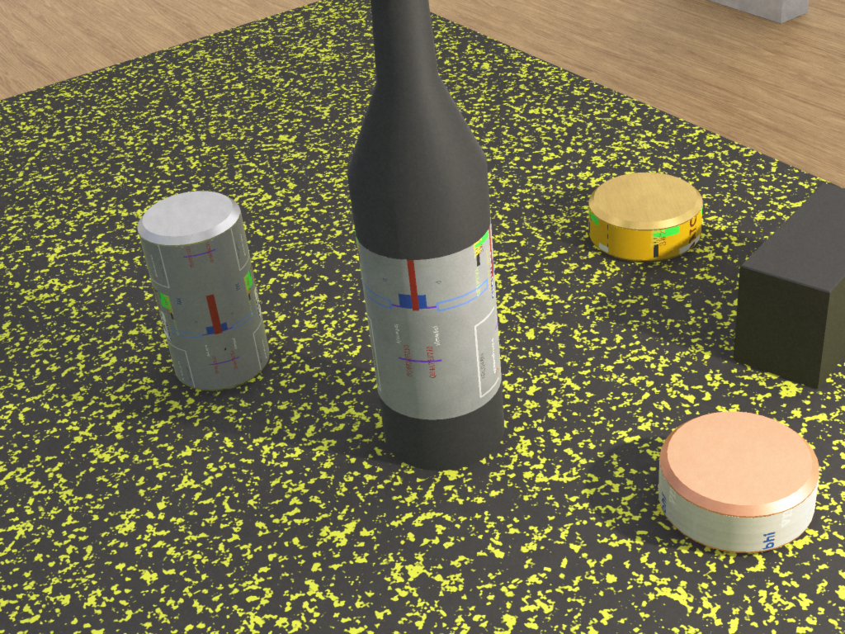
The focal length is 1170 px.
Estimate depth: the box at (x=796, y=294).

712 millimetres

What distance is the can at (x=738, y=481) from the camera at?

627 millimetres

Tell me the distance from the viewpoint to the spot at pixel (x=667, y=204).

875 millimetres

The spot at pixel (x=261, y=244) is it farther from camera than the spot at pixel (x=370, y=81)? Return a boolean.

False

